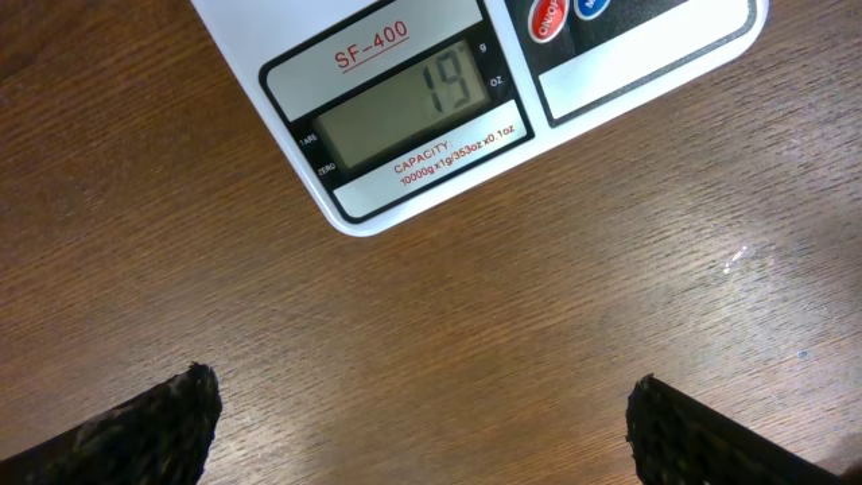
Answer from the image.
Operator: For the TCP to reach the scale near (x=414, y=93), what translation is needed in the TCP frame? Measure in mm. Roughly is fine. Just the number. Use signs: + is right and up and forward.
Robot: -5, +54, +69
